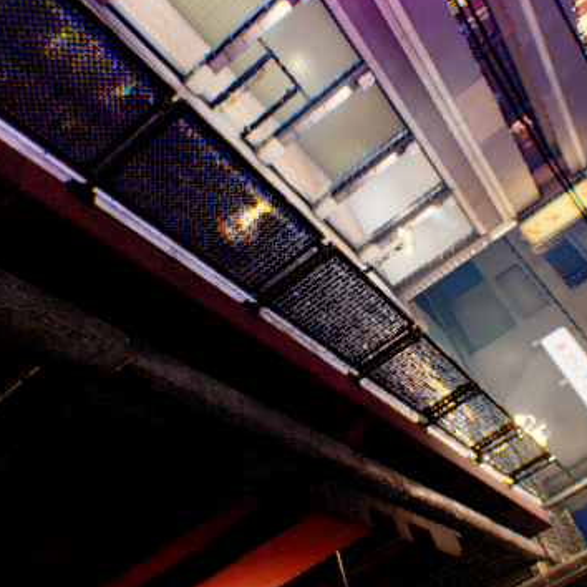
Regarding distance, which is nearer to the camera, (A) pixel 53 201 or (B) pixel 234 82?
(A) pixel 53 201

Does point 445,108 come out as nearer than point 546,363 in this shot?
Yes

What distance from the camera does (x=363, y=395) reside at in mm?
7909

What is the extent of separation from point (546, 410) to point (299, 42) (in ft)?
67.7

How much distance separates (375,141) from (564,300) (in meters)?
13.5

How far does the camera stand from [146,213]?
5586 millimetres

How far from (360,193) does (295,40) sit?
25.8 ft

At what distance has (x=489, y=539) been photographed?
1203cm

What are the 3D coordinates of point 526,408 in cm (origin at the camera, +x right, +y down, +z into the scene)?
(1207, 597, 2597)

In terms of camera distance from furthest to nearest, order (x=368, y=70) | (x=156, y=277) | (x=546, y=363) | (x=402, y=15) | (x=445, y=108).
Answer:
(x=546, y=363)
(x=445, y=108)
(x=368, y=70)
(x=402, y=15)
(x=156, y=277)

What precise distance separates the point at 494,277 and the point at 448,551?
78.5ft

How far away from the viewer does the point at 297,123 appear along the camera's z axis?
16063mm

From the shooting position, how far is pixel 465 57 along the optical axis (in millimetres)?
15208

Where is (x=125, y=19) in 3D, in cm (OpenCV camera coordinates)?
(-410, -686, 1405)

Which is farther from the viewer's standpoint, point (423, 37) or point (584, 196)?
point (584, 196)

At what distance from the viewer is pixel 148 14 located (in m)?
16.5

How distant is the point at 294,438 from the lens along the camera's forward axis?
7.11 meters

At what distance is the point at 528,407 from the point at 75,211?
26144 millimetres

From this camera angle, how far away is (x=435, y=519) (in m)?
10.3

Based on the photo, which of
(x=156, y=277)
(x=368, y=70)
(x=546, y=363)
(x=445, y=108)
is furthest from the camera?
(x=546, y=363)

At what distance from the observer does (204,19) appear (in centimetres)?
2050

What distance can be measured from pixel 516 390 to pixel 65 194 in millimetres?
26566

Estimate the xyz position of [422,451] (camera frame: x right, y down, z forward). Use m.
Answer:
(2.27, 2.78, 9.03)
